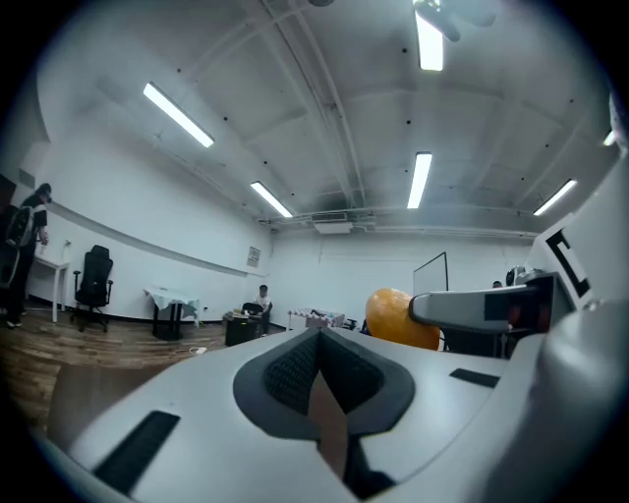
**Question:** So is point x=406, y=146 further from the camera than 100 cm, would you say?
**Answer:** yep

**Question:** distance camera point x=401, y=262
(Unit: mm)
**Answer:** The depth is 3414 mm.

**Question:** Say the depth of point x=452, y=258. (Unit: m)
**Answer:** 2.913 m.

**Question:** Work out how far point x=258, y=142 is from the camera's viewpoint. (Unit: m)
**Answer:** Close to 2.214 m.

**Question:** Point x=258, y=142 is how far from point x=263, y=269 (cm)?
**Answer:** About 363.3 cm.

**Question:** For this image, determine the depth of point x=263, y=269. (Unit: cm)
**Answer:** Roughly 470.6 cm.

